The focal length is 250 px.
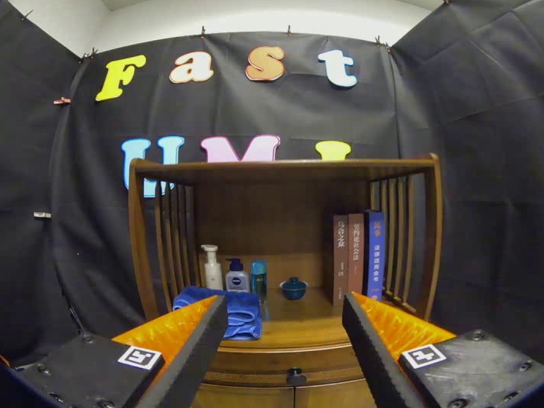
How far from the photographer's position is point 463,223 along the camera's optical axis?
2.613ft

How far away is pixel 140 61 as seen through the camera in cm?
106.4

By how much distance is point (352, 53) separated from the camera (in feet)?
3.720

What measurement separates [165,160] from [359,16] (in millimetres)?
1687

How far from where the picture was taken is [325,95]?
1088mm

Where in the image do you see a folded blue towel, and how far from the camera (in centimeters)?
(238, 313), 45.6 centimeters

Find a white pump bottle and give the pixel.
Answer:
(211,269)

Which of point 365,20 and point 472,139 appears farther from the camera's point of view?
point 365,20

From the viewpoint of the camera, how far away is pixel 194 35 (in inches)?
43.54

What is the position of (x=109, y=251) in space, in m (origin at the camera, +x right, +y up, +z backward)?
(-0.796, -0.273, -1.030)

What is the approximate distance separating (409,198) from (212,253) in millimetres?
489

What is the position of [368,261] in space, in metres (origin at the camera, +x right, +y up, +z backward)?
(0.230, -0.161, -0.564)

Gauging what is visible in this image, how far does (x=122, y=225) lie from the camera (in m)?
1.013

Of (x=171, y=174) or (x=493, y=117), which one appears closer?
(x=171, y=174)

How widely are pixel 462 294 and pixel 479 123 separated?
793 millimetres

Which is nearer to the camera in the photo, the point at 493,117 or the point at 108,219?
the point at 493,117

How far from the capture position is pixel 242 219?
29.07 inches

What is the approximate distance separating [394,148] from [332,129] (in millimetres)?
320

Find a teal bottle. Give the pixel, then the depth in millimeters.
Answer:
(258, 279), 600 millimeters

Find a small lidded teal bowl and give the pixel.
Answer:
(293, 288)

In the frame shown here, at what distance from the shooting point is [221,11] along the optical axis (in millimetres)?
1166

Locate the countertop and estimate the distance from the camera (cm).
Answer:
(305, 326), 48.2 cm

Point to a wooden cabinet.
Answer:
[287,383]
